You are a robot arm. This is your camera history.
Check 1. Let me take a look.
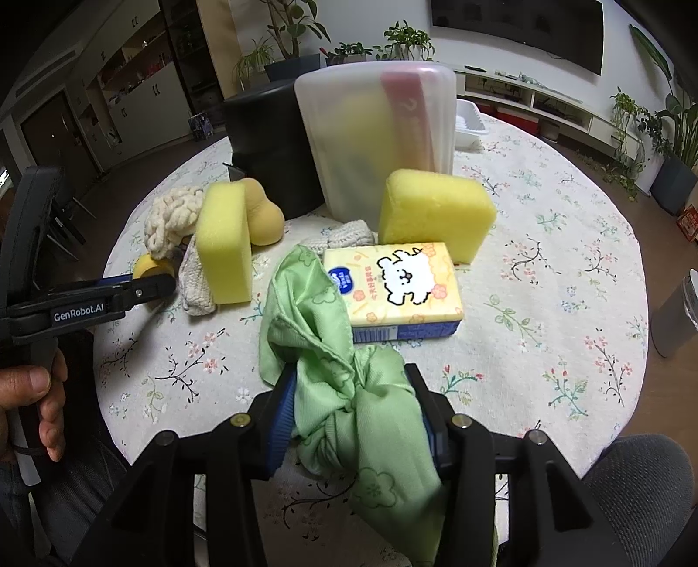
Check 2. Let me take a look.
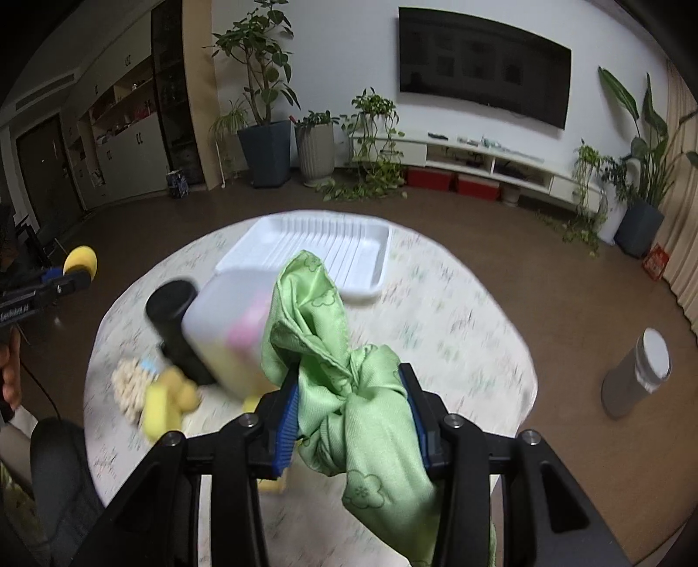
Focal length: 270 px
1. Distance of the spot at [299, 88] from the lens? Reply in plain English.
The depth is 155.4 centimeters.
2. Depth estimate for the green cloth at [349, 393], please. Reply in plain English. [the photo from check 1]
It's about 10.0 centimeters away.
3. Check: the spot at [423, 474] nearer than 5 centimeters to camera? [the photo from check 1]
no
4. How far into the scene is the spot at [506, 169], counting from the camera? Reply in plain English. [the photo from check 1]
Approximately 24.3 centimeters.
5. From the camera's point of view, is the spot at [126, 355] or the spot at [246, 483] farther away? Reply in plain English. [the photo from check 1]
The spot at [126, 355] is the farther one.
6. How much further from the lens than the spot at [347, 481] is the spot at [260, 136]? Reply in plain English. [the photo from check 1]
That's about 5.6 centimeters.
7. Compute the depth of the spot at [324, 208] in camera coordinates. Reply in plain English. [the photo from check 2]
Around 162.6 centimeters.
